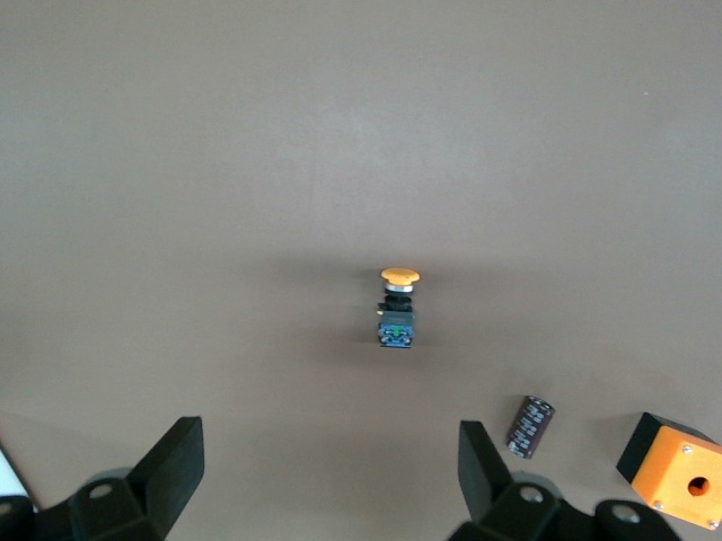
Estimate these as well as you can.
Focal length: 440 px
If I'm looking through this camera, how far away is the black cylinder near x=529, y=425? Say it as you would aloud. eighteen inches
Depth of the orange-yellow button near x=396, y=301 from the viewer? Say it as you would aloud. eighteen inches
